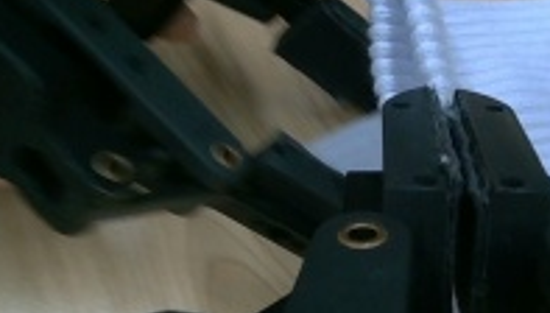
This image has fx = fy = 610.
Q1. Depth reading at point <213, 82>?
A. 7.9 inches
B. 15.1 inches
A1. A.

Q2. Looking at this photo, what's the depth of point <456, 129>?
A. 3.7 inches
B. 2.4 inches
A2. A.

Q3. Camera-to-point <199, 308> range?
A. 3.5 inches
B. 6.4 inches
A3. B.

